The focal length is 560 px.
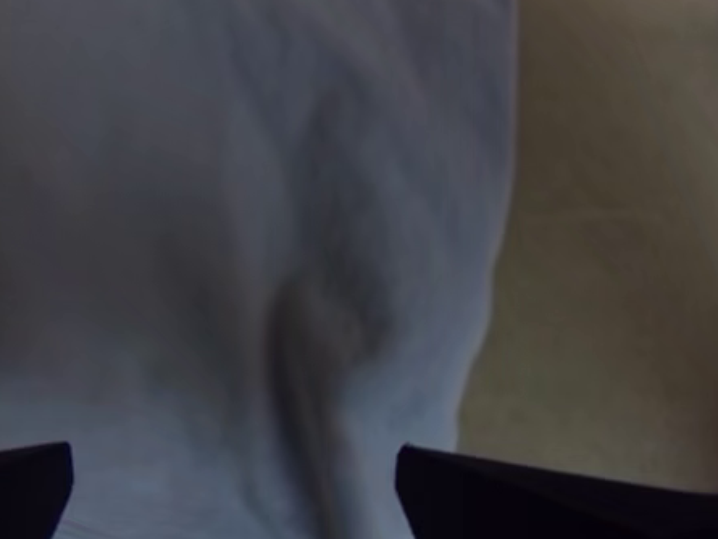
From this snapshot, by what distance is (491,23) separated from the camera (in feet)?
0.708

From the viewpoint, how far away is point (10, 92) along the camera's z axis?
0.166 meters

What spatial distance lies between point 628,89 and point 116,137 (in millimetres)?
212

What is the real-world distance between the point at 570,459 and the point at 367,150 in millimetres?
119

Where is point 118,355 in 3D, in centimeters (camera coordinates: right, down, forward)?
(-6.7, 2.4, 14.6)

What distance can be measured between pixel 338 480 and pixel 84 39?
0.582 ft

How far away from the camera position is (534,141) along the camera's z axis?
0.651 feet

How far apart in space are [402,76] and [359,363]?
4.20 inches

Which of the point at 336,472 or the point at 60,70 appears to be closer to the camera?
the point at 336,472

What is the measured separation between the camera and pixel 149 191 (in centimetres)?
16.4

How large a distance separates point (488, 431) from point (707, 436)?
99mm

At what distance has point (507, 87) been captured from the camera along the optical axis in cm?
20.5

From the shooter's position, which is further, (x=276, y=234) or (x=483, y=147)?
(x=483, y=147)

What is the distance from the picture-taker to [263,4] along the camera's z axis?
198 mm

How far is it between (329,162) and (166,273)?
0.207 feet

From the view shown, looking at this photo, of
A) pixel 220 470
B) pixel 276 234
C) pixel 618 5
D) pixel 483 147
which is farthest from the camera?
pixel 618 5

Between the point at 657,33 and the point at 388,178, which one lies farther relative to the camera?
the point at 657,33

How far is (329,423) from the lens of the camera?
0.149m

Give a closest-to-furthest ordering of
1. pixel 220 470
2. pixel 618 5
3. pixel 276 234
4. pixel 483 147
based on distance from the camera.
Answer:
pixel 220 470, pixel 276 234, pixel 483 147, pixel 618 5

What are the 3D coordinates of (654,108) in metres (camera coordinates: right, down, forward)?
(0.138, -0.073, 0.221)

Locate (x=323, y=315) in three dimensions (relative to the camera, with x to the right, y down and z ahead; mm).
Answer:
(-10, 13, 159)

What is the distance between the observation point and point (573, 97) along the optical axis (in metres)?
0.211

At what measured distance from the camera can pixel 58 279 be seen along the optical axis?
0.490ft
